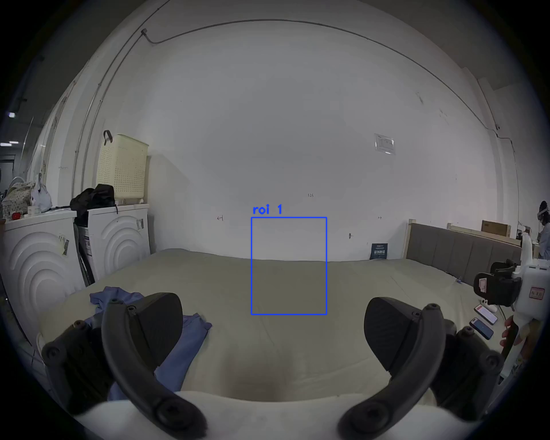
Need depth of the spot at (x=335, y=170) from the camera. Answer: The depth is 1112 mm.
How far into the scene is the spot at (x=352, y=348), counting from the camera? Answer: Approximately 335 mm.
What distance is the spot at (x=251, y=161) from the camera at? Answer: Depth: 1093 mm.
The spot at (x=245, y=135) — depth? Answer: Roughly 1070 mm.
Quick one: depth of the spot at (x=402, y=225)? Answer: It's 1159 mm away.
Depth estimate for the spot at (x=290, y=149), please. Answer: Around 1089 mm.
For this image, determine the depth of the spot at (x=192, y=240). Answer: Depth: 1148 mm.
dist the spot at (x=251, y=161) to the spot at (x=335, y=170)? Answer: approx 617 mm
